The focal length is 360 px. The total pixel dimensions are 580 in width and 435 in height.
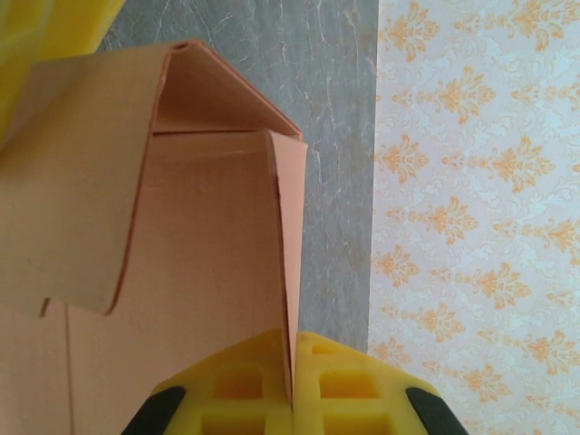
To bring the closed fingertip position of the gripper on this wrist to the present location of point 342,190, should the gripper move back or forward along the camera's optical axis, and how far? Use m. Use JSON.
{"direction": "forward", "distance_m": 0.280}

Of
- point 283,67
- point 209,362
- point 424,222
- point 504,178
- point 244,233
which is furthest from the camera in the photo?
point 424,222

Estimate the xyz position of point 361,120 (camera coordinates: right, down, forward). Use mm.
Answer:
(75, -105, 393)

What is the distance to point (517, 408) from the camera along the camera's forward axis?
0.446m

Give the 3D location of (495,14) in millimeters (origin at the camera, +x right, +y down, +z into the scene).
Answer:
(202, -200, 352)

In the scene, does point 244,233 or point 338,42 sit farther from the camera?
point 338,42

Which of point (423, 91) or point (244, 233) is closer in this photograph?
point (244, 233)

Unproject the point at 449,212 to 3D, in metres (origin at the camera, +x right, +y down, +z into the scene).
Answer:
(0.188, -0.002, 0.425)

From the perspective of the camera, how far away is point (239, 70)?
0.215m

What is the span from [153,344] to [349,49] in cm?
32.2

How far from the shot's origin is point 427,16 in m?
0.381

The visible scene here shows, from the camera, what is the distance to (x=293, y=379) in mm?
65

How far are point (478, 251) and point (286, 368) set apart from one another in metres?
0.416

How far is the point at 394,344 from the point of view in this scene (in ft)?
1.682

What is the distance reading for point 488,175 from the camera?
1.292 ft

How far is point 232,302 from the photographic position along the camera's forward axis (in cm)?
10.5

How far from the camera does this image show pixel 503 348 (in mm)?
435

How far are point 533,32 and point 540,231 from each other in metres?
0.203

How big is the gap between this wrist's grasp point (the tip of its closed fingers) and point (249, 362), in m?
0.023

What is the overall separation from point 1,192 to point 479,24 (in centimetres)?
42.9

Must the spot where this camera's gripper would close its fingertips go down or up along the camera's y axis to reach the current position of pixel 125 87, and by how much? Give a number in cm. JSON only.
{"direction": "up", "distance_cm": 5.5}

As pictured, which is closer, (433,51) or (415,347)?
(433,51)

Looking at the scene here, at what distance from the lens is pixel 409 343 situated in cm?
50.0

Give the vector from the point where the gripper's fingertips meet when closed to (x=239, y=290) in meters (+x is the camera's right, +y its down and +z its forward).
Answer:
(-0.016, -0.013, 0.010)

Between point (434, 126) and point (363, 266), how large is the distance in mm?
195

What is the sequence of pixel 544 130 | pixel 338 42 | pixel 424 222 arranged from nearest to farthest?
pixel 338 42 → pixel 544 130 → pixel 424 222
